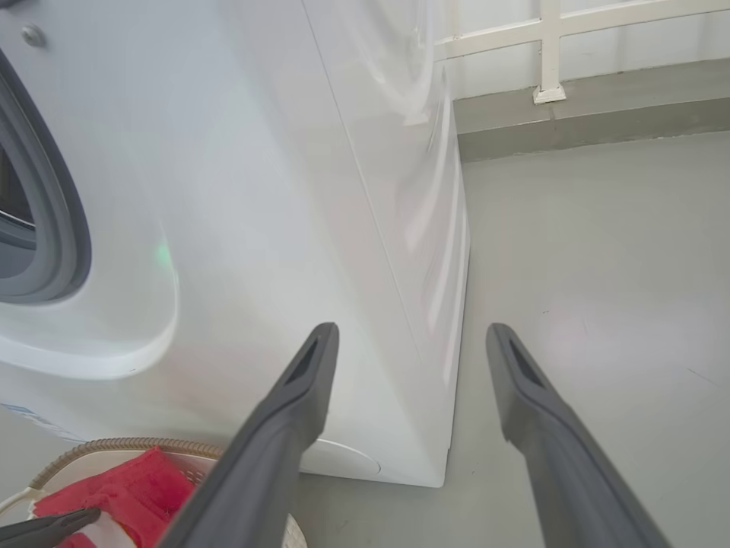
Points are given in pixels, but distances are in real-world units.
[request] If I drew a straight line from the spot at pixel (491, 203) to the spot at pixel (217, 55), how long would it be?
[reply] 68.9cm
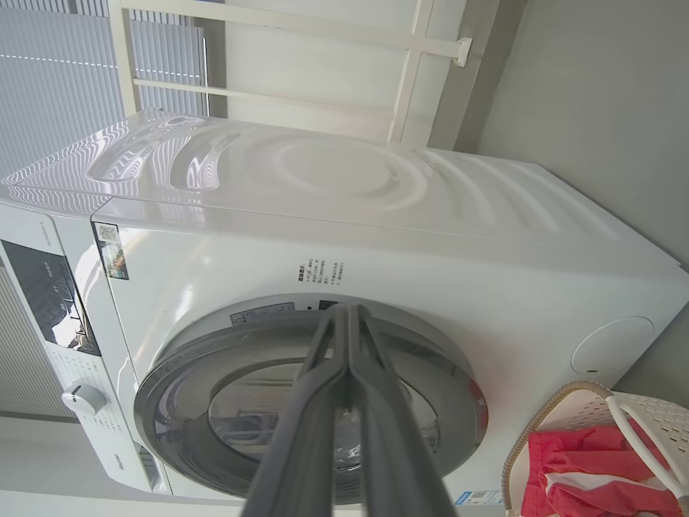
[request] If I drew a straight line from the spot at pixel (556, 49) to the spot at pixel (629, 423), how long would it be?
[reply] 73.7cm
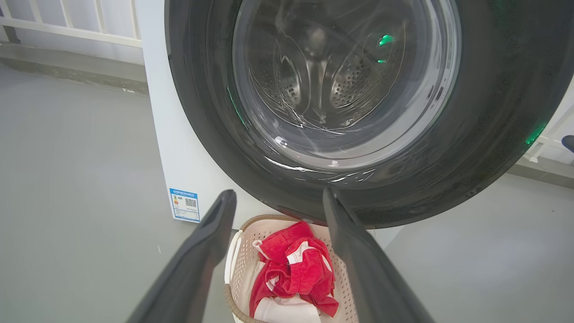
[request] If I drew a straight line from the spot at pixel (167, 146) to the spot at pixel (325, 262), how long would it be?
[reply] 39.9cm
